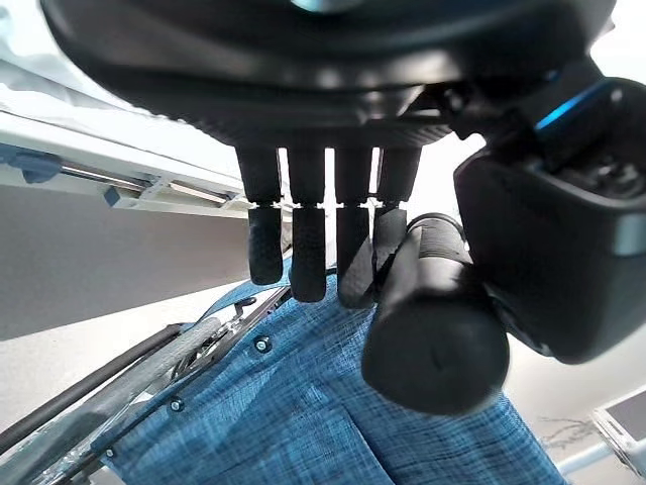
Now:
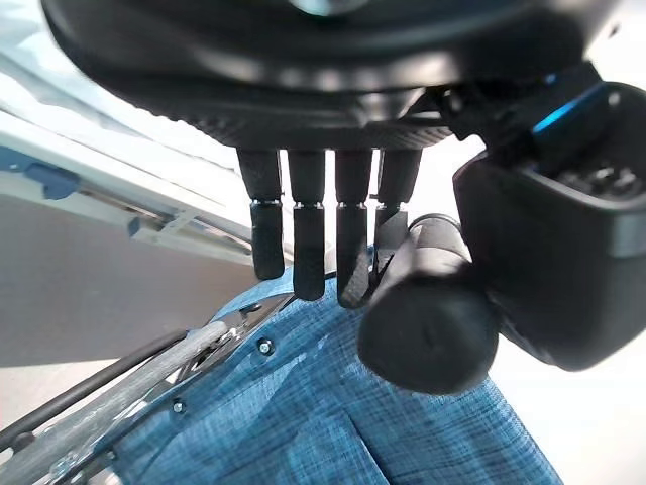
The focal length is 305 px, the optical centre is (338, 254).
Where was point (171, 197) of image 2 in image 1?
[151, 167]
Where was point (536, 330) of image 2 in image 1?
on the gripper
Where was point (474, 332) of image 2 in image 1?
on the gripper
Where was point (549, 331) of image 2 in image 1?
on the gripper
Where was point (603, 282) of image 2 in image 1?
on the gripper
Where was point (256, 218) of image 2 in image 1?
on the gripper
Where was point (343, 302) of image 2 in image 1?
on the gripper
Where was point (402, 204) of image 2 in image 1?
on the gripper
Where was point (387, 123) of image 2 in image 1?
on the gripper
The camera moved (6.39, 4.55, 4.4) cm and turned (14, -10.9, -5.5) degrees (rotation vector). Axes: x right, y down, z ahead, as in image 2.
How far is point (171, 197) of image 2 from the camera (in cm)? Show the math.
Match in image 1: (151, 167)
Lens distortion: small
Without the rotation = (151, 167) rotated by (-14, 10.9, 5.5) degrees = (234, 235)
Disparity in x = 234 − 171 = 63 px
Pixels from centre = 234 − 338 = -104 px
Depth = (focal length × move right − pixels from centre × move ahead) / disparity = (305 × 6.39 − (-104) × 4.4) / 63 = (1948.95 − (-457.6)) / 63 = 2406.55 / 63 = 38.2 cm
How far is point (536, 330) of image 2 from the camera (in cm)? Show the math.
Match in image 1: it moves with the camera, so can't triangulate
Depth ≈ 6.5 cm
